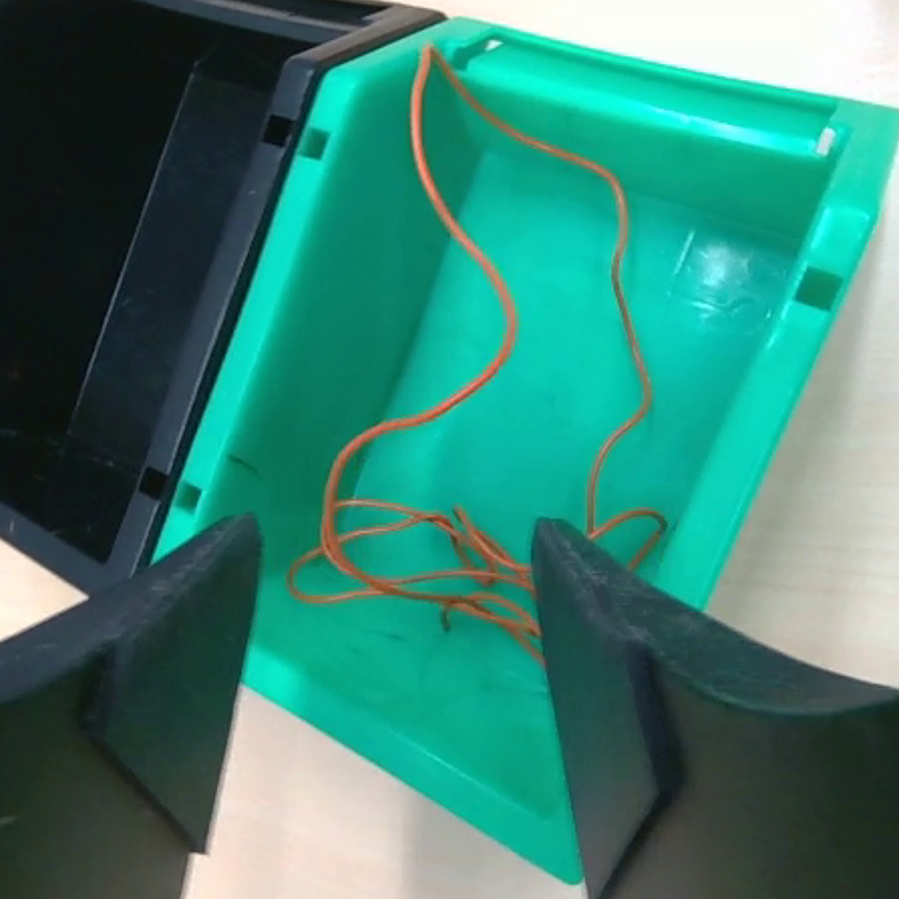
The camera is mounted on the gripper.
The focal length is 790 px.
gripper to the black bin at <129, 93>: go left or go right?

left

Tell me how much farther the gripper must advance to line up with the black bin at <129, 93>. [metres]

0.178

